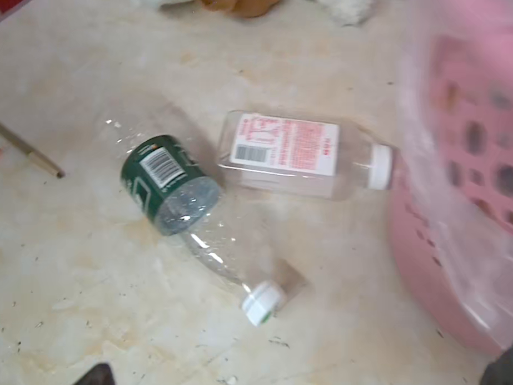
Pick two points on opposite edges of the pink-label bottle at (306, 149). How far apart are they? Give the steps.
Actual size ≈ 6.5 cm
Edge pixels: (301, 195), (310, 120)
Size in the image = √((310 - 301)² + (195 - 120)²) = 76 px
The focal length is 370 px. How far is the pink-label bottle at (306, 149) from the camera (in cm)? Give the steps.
Depth = focal length · actual size / size in the image = 370 · 6.5 / 76 = 31.6 cm
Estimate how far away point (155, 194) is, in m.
0.299
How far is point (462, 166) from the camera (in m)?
0.154
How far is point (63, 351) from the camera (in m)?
0.300
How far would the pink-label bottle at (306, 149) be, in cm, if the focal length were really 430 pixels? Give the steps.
Depth = focal length · actual size / size in the image = 430 · 6.5 / 76 = 36.8 cm
